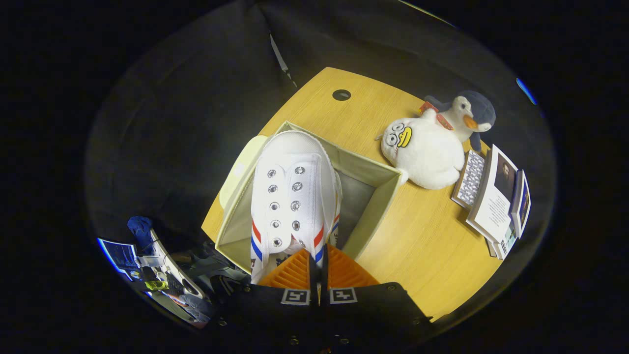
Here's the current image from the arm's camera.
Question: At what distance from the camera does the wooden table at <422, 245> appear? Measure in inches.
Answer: 10.1 in

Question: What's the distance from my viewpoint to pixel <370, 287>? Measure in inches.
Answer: 2.5 in

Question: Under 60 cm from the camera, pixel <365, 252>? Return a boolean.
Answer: true

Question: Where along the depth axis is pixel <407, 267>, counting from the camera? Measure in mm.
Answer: 251 mm

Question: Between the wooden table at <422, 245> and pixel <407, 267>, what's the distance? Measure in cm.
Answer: 6.1 cm

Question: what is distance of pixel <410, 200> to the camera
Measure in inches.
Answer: 11.0 in

